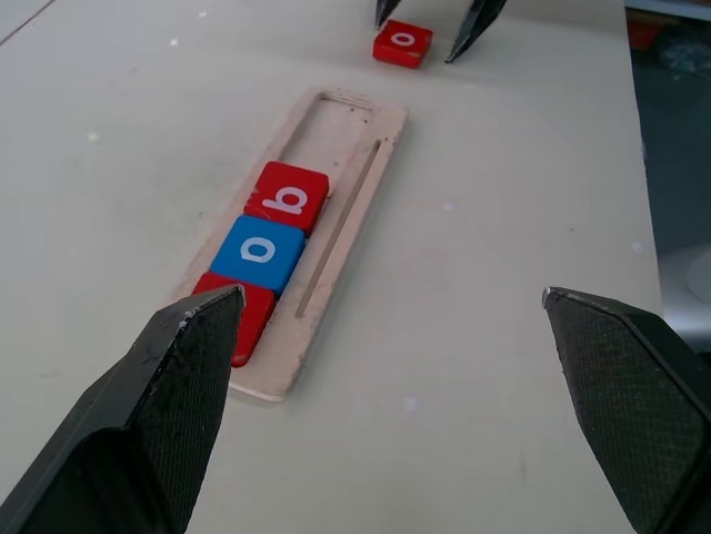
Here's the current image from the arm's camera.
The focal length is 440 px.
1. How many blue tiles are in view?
One
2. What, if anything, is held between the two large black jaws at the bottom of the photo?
Nothing
3. Which is at less depth: the tray located at (338, 121) or point (639, 293)?
Point (639, 293)
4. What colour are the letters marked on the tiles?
White
